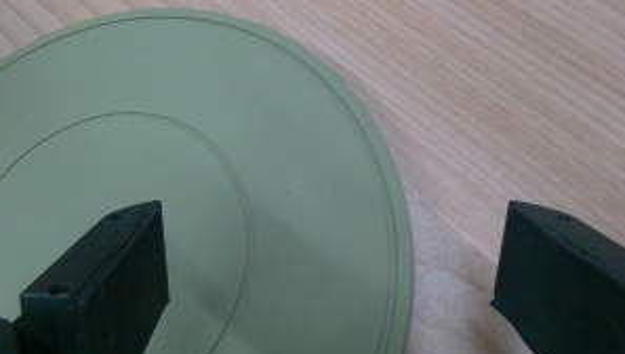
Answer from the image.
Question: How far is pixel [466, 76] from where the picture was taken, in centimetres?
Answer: 14.1

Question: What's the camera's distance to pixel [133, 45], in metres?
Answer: 0.145

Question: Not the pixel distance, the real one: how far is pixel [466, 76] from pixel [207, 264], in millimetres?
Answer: 94

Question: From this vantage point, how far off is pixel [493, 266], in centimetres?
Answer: 12.0

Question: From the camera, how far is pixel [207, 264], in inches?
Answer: 4.7

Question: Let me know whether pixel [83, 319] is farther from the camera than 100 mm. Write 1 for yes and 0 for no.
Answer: 0

